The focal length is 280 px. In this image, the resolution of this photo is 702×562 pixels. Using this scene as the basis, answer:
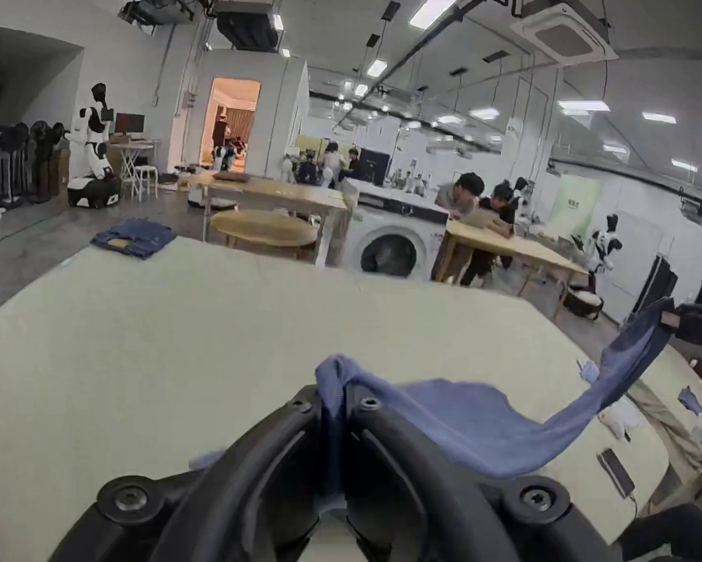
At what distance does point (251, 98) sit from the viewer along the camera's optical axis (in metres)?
5.177

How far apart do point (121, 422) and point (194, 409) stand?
127 mm

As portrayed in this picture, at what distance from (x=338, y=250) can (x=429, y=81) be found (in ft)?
28.051

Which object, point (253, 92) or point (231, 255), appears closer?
point (231, 255)

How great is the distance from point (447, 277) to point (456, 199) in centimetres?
70.0

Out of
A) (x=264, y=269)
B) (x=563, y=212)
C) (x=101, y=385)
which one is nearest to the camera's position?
(x=101, y=385)

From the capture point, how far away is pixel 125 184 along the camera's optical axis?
123.16 inches

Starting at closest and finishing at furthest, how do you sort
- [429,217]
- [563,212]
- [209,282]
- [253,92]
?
1. [209,282]
2. [429,217]
3. [563,212]
4. [253,92]

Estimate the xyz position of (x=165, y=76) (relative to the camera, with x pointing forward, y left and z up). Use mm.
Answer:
(3641, 3647, 4078)

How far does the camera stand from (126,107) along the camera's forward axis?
322.3cm

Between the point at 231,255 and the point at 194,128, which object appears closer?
the point at 231,255

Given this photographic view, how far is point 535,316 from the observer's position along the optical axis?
1164 mm

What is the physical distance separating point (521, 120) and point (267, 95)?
6002 mm

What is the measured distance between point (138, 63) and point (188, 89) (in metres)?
1.309

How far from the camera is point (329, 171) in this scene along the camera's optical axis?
108.88 inches

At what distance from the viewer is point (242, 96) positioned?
5117mm

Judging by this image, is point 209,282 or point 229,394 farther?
point 209,282

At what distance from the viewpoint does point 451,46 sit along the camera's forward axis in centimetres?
546.8

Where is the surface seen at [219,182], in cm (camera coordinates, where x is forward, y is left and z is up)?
(138.2, 73.7, 55.3)

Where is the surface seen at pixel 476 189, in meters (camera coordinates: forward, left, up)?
(2.156, -1.096, 0.773)

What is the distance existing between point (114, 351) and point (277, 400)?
338 millimetres

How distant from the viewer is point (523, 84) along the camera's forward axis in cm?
483.8

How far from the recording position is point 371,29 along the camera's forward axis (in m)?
5.371
